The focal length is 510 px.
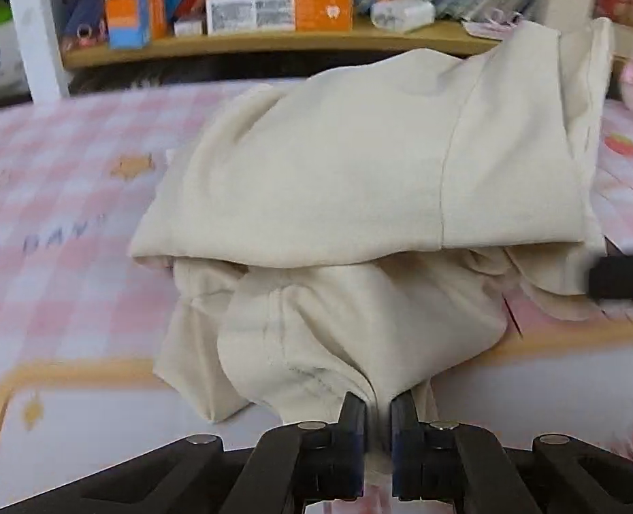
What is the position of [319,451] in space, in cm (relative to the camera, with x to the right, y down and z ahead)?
(0.0, 3.9, 9.6)

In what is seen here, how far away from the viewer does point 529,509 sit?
6.4 centimetres

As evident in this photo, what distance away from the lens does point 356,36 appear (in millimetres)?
465

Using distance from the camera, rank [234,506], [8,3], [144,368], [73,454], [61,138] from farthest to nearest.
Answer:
1. [8,3]
2. [61,138]
3. [144,368]
4. [73,454]
5. [234,506]

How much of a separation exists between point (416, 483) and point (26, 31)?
0.55 meters

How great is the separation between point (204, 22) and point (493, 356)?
430mm

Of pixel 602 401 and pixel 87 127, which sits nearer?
pixel 602 401

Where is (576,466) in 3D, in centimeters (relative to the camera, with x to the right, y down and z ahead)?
(4.4, 3.7, 7.4)

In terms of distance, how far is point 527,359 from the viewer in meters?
0.21

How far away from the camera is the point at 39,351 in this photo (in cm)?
22.6

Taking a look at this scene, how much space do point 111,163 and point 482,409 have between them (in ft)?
1.03

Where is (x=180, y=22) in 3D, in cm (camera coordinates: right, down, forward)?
(-14.5, -24.0, 47.1)

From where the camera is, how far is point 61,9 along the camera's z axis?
1.573 ft

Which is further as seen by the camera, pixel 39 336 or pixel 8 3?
pixel 8 3

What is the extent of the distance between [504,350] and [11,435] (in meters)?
0.23

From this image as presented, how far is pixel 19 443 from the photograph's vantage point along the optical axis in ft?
0.61

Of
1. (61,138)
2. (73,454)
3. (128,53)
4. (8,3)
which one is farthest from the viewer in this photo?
(8,3)

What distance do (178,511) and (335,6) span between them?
19.03 inches

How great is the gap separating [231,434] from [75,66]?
46.3 cm

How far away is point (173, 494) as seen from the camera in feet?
0.24

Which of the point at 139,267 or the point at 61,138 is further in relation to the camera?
the point at 61,138

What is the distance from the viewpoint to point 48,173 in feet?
1.19

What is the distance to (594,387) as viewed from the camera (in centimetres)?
19.7
